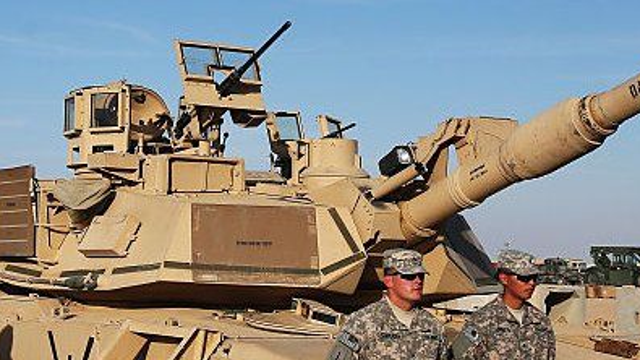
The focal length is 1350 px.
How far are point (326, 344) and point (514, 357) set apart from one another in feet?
5.12

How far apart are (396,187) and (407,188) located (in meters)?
0.30

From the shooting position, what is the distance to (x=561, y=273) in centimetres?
4171

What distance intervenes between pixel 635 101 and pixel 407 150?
247 cm

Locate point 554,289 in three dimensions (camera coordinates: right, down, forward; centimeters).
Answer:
(526, 246, 3091)

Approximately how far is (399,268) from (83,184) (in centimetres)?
490

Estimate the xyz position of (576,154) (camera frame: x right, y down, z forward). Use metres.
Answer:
(1.85, -0.18, 9.96)

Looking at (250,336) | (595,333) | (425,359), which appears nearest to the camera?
(425,359)

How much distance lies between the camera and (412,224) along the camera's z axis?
11.2 metres

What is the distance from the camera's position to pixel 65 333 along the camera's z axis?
10.7 metres

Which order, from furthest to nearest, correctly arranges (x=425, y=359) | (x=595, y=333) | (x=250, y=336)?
(x=595, y=333)
(x=250, y=336)
(x=425, y=359)

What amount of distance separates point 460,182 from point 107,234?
2968mm

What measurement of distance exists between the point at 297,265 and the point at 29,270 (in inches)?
115

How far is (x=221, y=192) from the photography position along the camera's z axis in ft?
37.0

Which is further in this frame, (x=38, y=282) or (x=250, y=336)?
(x=38, y=282)

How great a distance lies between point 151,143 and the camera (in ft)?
41.3

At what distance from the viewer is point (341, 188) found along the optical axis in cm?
1140

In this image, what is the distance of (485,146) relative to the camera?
10.8m

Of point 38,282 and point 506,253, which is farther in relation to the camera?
point 38,282

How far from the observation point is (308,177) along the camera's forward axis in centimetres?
1182

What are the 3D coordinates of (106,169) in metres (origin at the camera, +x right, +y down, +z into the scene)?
(-1.88, -0.09, 11.81)

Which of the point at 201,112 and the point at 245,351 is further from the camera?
the point at 201,112

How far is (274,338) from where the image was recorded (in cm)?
928
